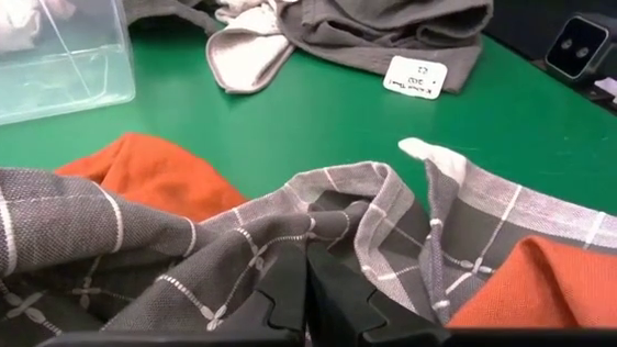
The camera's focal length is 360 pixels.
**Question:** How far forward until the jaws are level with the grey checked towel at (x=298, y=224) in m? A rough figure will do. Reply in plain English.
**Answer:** It's 0.05 m.

